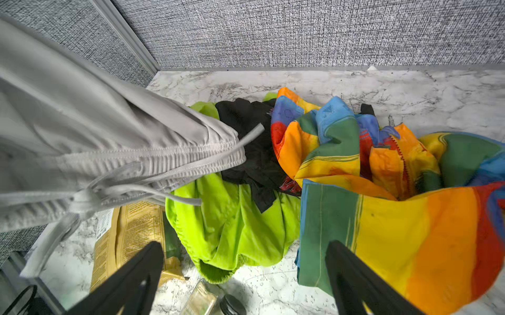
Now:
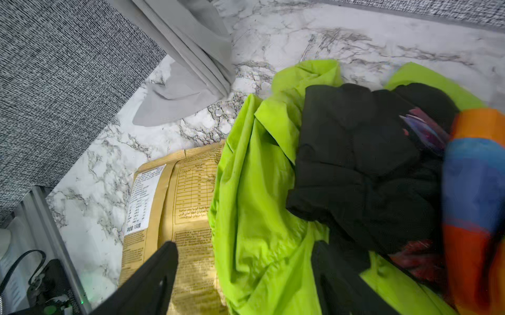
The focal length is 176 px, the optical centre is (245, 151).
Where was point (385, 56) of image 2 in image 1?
[249, 93]
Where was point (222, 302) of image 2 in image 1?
hidden
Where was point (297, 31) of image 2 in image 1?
[203, 89]
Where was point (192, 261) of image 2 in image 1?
[137, 232]
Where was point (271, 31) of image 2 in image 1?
[188, 92]
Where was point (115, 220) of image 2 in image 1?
[88, 248]
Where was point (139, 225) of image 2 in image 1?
[105, 230]
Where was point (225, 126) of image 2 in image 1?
hidden
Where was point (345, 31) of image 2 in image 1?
[229, 84]
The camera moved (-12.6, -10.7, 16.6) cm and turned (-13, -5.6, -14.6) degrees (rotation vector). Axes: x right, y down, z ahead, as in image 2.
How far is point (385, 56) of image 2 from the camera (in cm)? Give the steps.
Match in image 1: (249, 93)
Lens distortion: small, but non-square pixels can throw off triangulation
Depth by eye ≈ 30.1 cm
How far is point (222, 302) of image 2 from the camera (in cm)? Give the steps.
Match in image 1: hidden, so can't triangulate
Depth by eye ≈ 19.8 cm
